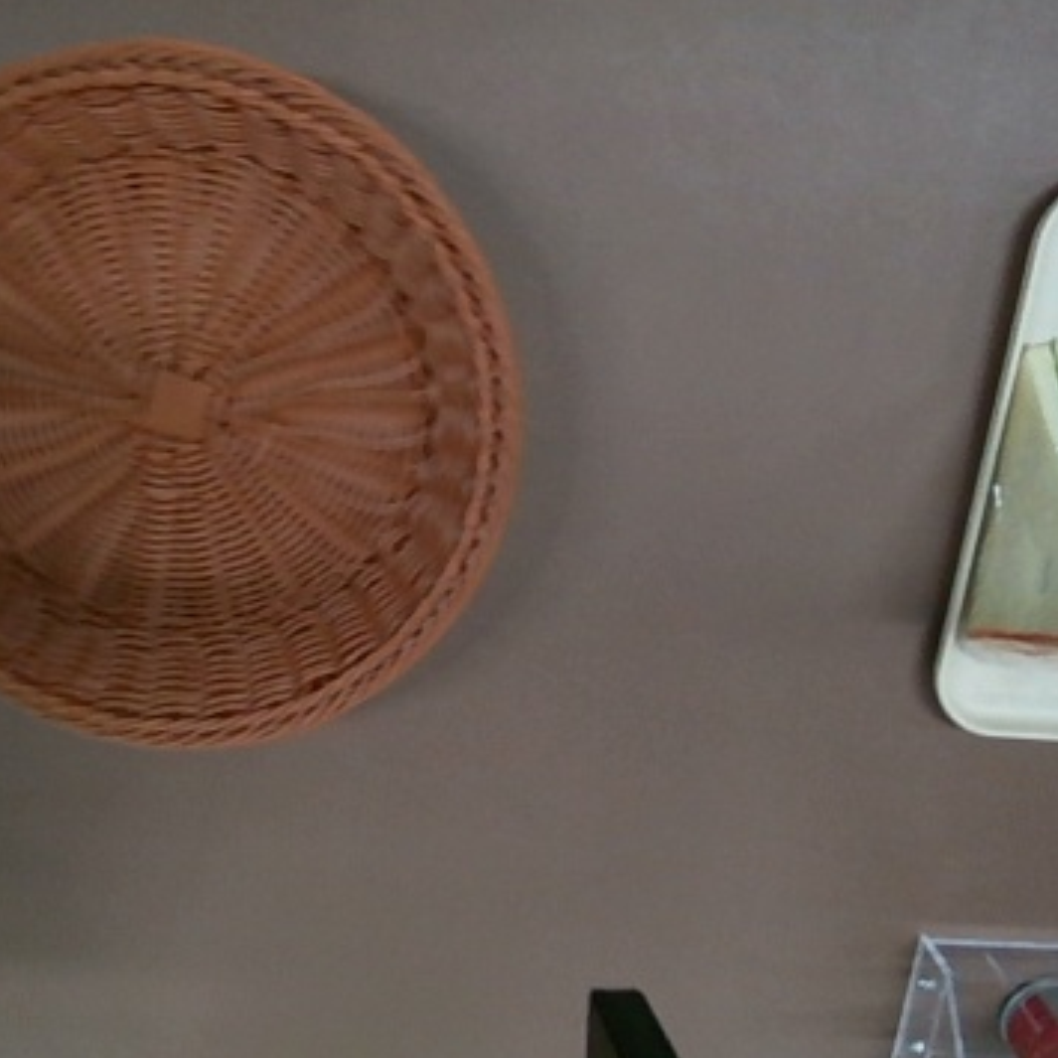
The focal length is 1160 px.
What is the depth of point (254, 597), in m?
0.546
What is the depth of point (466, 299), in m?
0.465
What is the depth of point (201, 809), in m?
0.599
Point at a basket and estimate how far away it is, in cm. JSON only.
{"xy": [165, 382], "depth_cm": 52.1}
